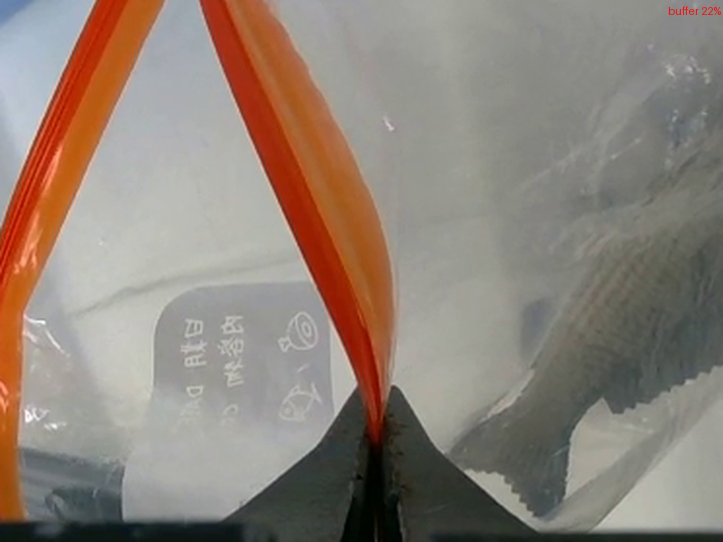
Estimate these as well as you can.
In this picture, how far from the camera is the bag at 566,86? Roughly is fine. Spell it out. thirty-two centimetres
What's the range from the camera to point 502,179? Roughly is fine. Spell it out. thirty-five centimetres
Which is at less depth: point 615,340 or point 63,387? point 615,340
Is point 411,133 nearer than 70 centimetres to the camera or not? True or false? true
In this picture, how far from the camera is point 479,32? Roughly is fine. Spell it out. thirty-three centimetres
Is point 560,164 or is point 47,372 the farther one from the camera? point 47,372
